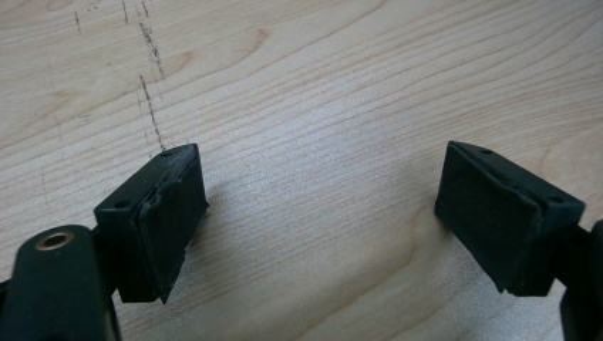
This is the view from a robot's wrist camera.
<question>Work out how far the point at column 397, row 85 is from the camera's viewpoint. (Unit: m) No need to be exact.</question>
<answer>The point at column 397, row 85 sits about 0.13 m away.</answer>
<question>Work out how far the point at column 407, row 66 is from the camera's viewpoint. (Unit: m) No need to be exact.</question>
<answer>The point at column 407, row 66 sits about 0.13 m away.</answer>
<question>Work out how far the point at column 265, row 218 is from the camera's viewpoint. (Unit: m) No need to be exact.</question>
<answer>The point at column 265, row 218 sits about 0.10 m away.</answer>
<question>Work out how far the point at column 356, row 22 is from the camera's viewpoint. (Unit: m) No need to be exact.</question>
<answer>The point at column 356, row 22 sits about 0.14 m away.</answer>
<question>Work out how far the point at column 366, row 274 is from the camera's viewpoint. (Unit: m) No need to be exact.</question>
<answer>The point at column 366, row 274 sits about 0.09 m away.</answer>
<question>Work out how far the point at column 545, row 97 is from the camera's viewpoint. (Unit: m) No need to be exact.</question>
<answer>The point at column 545, row 97 sits about 0.12 m away.</answer>
